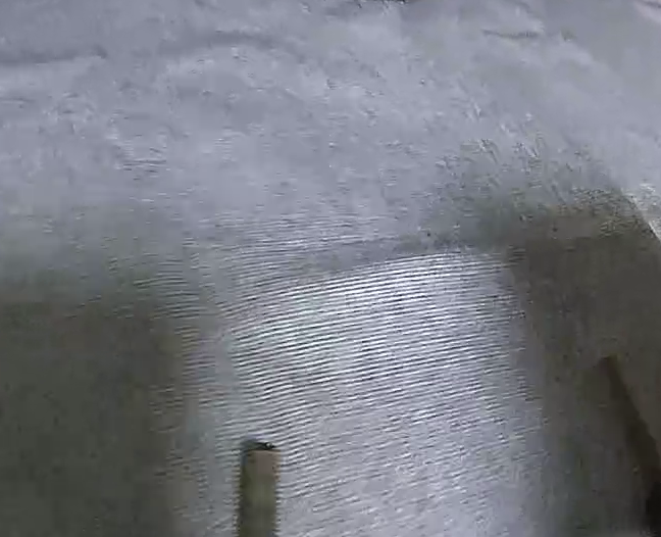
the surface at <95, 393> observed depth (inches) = 5.1
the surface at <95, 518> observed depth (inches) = 4.5
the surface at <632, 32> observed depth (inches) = 12.4
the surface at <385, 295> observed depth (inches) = 6.4
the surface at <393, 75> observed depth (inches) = 8.7
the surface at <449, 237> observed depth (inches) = 7.1
